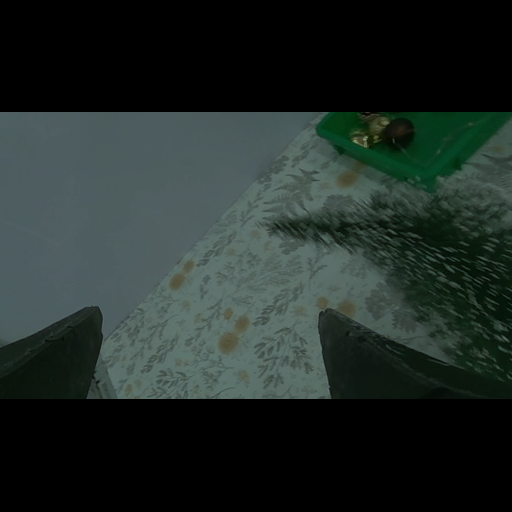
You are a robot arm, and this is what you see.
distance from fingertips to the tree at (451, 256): 181 mm
